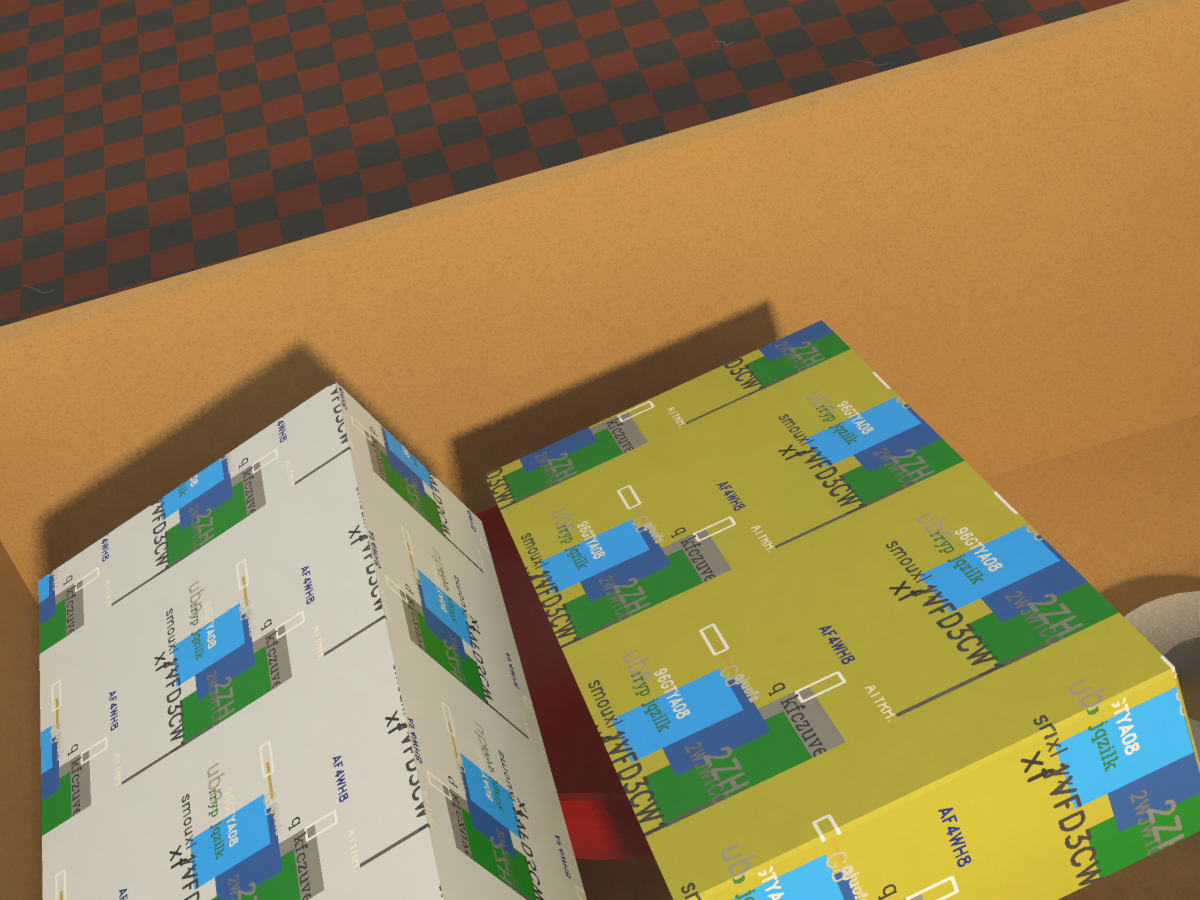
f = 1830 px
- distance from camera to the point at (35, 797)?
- Along the camera's viewing axis, the point at (35, 797) is 19.7 inches out.
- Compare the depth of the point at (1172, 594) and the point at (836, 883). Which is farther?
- Depth comparison of the point at (1172, 594) and the point at (836, 883): the farther is the point at (1172, 594).
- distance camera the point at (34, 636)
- The point at (34, 636) sits 21.5 inches from the camera.
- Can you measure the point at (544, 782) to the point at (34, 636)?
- The actual distance between the point at (544, 782) and the point at (34, 636) is close to 8.4 inches.
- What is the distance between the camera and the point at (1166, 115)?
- From the lens, the point at (1166, 115) is about 21.2 inches away.
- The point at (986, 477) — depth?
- The range from the camera to the point at (986, 477) is 24.6 inches.
